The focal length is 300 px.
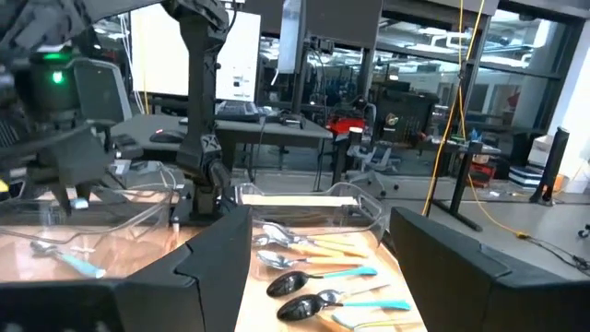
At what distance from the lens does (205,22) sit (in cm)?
49.1

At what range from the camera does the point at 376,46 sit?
11.894 ft

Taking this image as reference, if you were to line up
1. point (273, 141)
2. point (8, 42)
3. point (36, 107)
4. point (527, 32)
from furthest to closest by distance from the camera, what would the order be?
point (527, 32)
point (273, 141)
point (36, 107)
point (8, 42)

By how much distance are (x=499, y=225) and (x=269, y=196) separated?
321.3cm

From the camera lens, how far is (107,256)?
0.465 m

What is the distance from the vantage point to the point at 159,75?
2.663m

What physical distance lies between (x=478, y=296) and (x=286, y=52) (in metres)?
1.257

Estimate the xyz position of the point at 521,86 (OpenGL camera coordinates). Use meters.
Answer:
(3.291, 1.176, -4.408)

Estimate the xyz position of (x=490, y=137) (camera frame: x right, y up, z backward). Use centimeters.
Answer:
(291.5, 41.7, -454.2)

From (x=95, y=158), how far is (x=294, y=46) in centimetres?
86.6

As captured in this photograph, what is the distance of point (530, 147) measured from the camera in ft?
14.801

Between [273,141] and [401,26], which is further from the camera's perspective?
[401,26]

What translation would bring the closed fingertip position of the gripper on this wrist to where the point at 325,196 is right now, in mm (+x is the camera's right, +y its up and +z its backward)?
(54, -63, -662)

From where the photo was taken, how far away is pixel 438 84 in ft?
12.661

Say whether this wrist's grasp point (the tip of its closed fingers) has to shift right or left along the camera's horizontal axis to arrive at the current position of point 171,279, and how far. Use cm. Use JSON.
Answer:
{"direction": "left", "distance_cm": 3.5}

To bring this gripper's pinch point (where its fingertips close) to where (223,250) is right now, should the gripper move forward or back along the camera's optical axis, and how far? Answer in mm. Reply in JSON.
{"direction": "back", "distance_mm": 38}

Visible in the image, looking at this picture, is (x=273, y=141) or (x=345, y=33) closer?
(x=273, y=141)

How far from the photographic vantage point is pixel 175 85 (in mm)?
2724

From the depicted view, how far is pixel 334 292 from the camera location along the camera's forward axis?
44.3 cm

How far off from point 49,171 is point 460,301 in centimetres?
44.9

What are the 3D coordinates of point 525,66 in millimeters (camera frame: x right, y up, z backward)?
(3296, 1437, -4322)

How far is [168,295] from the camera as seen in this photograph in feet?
0.154

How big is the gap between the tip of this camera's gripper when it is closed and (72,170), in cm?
37.6

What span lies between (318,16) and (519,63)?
10.440 ft

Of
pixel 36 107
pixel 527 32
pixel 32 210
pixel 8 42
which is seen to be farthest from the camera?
pixel 527 32

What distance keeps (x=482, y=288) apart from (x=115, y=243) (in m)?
0.571
